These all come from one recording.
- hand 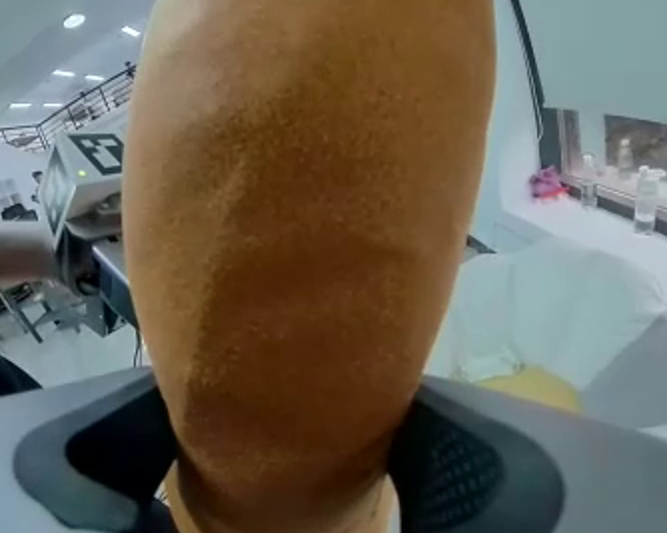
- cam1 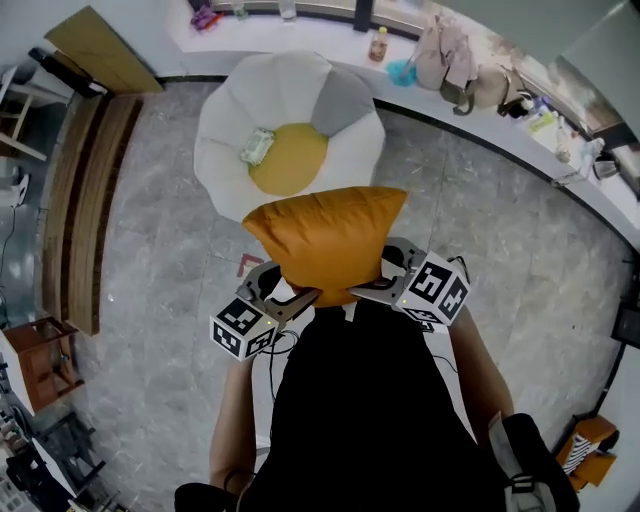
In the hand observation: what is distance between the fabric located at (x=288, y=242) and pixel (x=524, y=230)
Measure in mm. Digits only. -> 1516
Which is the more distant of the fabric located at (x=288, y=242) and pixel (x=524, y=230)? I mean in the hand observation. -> pixel (x=524, y=230)
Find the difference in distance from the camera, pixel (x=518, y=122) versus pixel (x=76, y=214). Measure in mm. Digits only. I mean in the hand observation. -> 1028
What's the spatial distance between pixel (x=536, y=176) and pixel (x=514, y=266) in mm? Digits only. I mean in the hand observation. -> 669
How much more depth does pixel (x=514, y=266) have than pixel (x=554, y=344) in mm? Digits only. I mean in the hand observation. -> 127
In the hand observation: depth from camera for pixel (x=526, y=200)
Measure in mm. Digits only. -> 1343
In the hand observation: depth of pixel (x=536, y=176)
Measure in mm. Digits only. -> 1304
